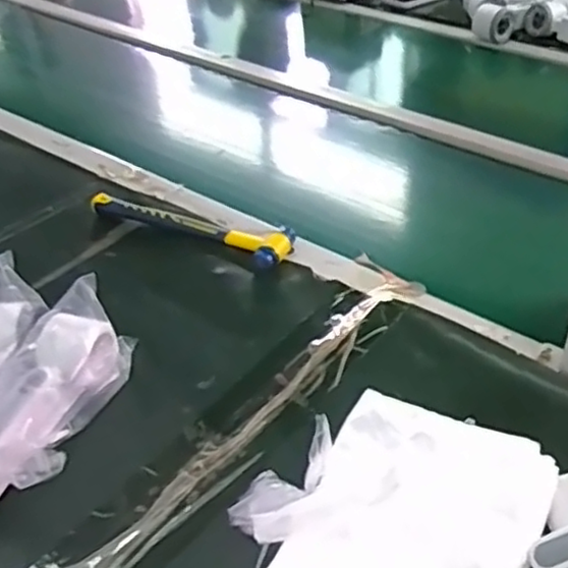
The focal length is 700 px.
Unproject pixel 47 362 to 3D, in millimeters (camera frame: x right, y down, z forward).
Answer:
(-190, 64, 583)

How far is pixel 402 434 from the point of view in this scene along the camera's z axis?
0.49 metres

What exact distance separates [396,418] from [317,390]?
0.10 metres

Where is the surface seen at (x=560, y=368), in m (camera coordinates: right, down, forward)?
(0.233, 0.072, 0.570)

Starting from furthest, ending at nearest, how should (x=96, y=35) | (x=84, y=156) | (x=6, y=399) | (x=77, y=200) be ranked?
1. (x=96, y=35)
2. (x=84, y=156)
3. (x=77, y=200)
4. (x=6, y=399)

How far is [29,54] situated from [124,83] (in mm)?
203

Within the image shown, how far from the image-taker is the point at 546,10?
3.850 feet

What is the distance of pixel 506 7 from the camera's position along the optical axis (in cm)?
118.0

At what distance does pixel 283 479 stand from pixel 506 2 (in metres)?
1.02

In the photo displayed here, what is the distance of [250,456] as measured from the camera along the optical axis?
0.54 meters

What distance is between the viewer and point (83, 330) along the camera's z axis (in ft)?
1.96

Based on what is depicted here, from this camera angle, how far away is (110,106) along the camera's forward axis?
1628 mm

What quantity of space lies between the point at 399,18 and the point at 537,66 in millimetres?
287

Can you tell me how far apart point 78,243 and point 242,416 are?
0.32 meters

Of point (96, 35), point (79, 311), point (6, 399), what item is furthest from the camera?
point (96, 35)

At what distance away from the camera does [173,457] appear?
0.55 metres

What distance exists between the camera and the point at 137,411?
59.0cm

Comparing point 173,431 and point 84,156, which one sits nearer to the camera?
point 173,431

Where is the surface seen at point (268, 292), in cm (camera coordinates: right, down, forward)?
(-1.5, 0.9, 70.6)

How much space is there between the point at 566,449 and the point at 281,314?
11.20 inches

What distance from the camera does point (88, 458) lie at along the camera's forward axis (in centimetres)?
55.9

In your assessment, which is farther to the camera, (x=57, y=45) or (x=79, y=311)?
(x=57, y=45)

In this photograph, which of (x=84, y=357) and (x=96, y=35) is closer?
(x=84, y=357)
